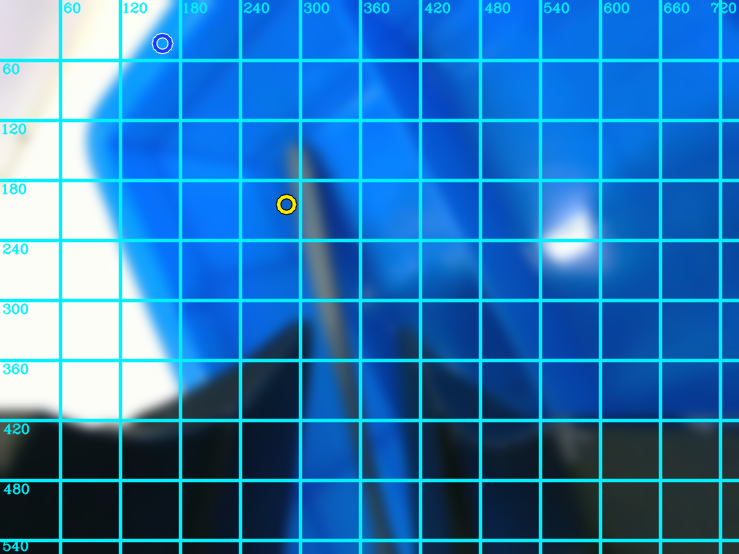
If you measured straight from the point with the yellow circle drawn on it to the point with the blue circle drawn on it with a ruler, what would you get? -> ~7.8 cm
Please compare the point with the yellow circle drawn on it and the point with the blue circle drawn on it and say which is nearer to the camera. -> the point with the blue circle drawn on it
